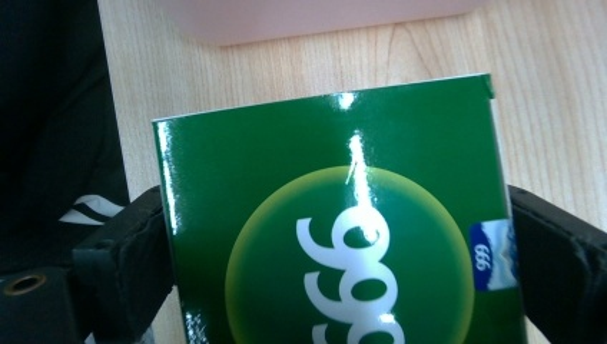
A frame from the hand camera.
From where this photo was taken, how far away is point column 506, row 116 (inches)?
Around 6 inches.
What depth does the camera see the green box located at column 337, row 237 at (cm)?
That's 6 centimeters.
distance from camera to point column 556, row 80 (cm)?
Estimated at 15 centimeters.
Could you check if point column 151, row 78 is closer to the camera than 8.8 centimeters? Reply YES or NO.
NO
